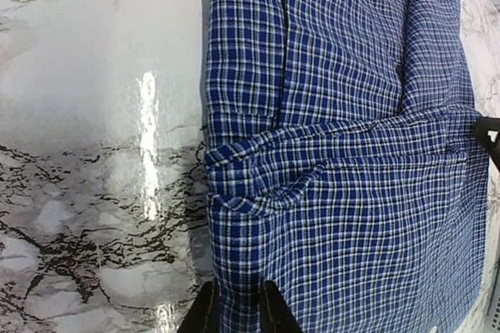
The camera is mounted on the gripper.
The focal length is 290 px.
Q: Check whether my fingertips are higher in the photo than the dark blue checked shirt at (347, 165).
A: No.
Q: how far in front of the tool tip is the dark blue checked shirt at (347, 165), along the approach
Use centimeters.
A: 5.7cm.
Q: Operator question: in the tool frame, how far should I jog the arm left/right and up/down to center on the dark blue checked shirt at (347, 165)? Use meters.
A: 0.053m to the right, 0.020m up.
